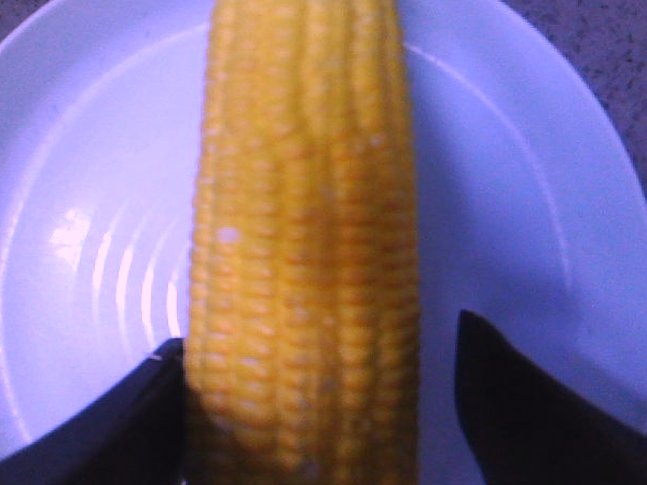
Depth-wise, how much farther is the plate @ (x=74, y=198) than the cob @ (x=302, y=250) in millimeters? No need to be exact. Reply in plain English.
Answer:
By about 50 millimeters.
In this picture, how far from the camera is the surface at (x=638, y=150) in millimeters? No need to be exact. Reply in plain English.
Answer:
Its depth is about 148 millimeters.
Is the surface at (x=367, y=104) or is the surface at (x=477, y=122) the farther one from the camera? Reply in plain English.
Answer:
Farther: the surface at (x=477, y=122)
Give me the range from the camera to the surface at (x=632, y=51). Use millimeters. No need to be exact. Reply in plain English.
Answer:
I'd estimate 149 millimeters.
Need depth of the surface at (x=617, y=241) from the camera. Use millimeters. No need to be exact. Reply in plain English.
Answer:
Estimated at 132 millimeters.
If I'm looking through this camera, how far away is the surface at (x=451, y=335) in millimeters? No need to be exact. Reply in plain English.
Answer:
It's about 141 millimeters away.
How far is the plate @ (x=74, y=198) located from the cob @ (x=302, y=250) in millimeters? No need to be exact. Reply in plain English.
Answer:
Just about 81 millimeters.
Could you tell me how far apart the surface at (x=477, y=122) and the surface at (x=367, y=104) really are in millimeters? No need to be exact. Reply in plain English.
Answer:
Straight line: 54 millimeters.
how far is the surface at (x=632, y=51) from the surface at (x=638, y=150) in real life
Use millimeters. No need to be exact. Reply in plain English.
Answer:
approx 28 millimeters
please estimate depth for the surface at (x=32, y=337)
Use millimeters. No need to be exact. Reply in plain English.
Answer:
Maybe 140 millimeters.
